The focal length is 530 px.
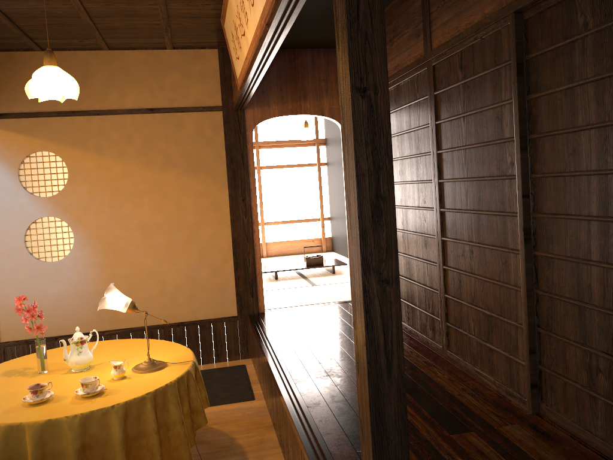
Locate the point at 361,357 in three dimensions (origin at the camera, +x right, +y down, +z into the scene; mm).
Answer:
(150, 388, 1439)

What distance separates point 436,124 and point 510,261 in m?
1.11

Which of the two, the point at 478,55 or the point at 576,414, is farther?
the point at 478,55

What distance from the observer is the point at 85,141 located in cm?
488

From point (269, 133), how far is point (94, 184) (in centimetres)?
911

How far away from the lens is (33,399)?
2.58 metres

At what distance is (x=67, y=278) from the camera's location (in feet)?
16.1

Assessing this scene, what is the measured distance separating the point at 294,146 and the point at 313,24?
509cm

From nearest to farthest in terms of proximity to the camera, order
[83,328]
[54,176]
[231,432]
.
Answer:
1. [231,432]
2. [83,328]
3. [54,176]

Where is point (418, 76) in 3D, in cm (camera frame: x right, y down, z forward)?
(79, -98, 375)

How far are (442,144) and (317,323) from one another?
207 centimetres

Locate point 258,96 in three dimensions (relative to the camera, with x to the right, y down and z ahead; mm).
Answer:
(-465, -1158, 5188)

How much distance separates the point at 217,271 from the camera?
17.0ft

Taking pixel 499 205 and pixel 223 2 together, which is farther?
pixel 223 2

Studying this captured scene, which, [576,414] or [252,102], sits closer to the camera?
[576,414]

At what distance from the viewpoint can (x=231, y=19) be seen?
3.67 m

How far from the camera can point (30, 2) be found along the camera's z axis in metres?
3.64

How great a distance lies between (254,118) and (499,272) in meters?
3.04

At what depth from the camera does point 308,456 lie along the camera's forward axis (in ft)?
7.93

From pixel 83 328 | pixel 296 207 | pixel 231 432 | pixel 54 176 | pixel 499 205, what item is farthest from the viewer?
pixel 296 207

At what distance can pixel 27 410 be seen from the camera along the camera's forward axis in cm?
251

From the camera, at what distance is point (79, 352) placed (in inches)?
119

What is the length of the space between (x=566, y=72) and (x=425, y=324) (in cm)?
218
